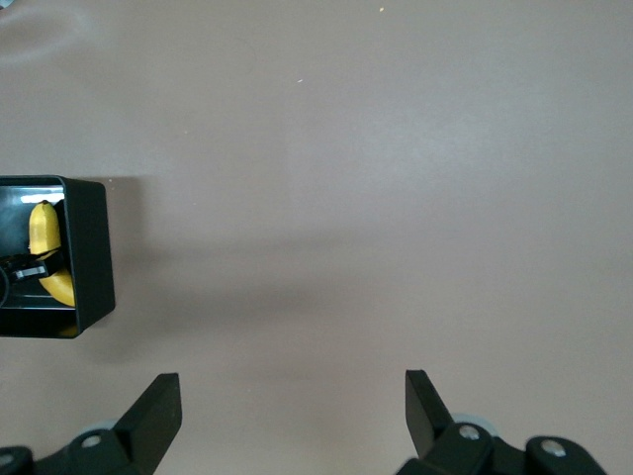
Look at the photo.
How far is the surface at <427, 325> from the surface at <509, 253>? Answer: 0.166 meters.
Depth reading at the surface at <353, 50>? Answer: 0.560 meters.
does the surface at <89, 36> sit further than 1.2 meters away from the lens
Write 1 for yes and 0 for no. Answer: 0
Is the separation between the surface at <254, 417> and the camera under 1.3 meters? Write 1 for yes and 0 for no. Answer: 1
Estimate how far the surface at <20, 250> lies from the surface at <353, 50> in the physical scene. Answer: 0.649 meters.
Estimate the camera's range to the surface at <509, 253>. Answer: 0.576 meters.
